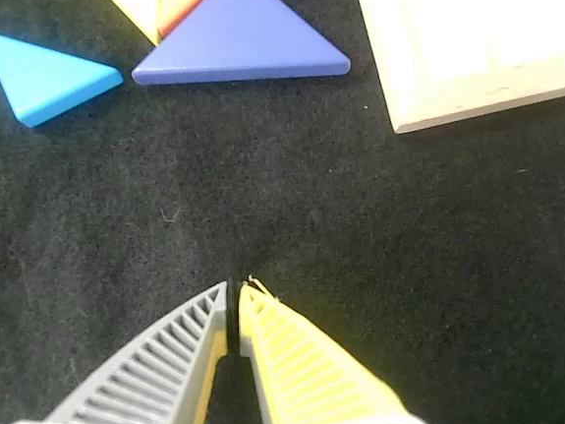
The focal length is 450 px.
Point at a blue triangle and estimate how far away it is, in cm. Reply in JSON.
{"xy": [43, 74], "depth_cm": 14.1}
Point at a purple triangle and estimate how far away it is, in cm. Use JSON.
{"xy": [243, 45], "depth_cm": 13.4}
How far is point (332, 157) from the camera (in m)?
0.14
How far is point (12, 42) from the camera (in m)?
0.14
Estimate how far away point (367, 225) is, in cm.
13.5
